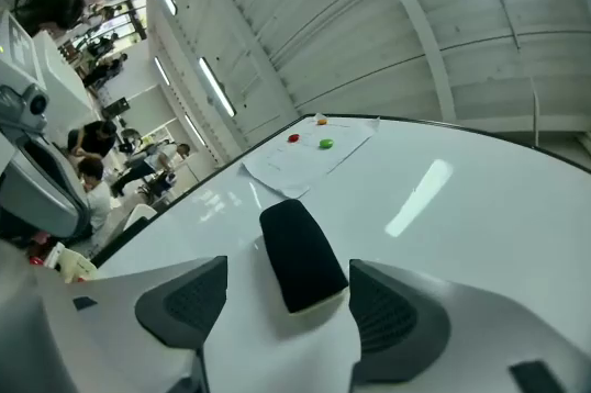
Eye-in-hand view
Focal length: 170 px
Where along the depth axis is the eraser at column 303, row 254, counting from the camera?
It's roughly 12.9 centimetres from the lens.

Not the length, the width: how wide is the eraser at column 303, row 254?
Somewhere near 5.3 centimetres.

